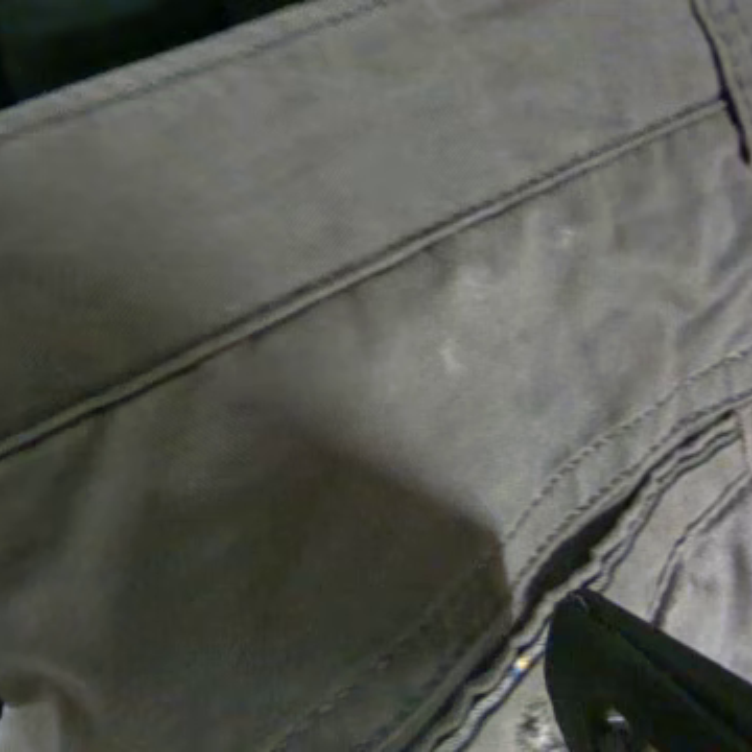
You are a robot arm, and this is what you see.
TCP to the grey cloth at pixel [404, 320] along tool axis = 0.02 m.
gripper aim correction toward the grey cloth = Right by 0.02 m, up by 0.04 m.
